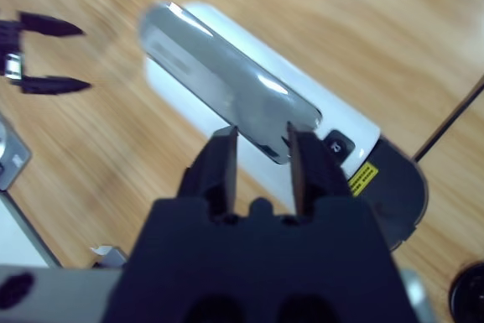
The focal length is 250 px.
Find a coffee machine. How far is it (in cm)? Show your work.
Position in the image: (237, 95)
Opposite edges: (244, 170), (311, 77)
Span in pixels = √((311 - 244)² + (170 - 77)²) = 115 px
Real span ≈ 9.3 cm
Depth = focal length × real span / span in pixels = 250 × 9.3 / 115 = 20.2 cm
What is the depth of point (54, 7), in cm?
51.1
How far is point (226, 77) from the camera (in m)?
0.19
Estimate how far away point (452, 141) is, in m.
0.36
